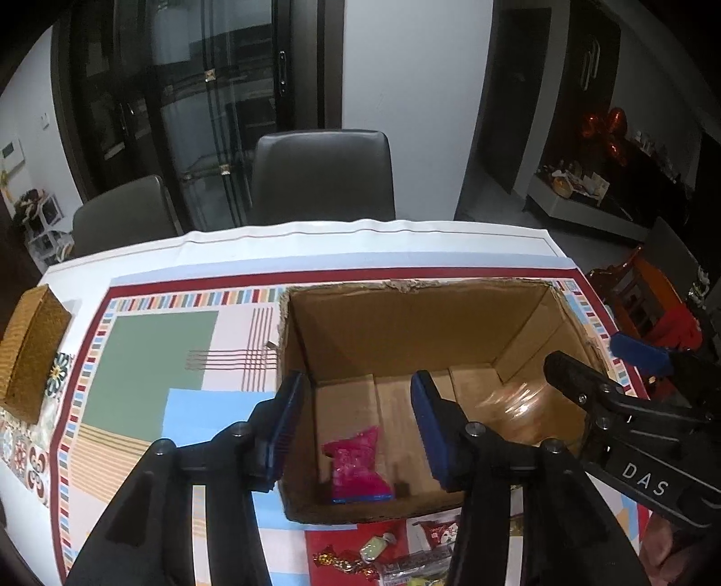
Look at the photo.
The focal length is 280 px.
distance camera the spot at 517,195
[cm] A rough figure will do. Depth: 218 cm.
Next, the distance between the spot at 257,442 and the spot at 423,211. [cm] A rough figure will do. ~141 cm
From the camera, how far is the spot at 319,487? [cm] A rough figure will do. Around 21 cm.
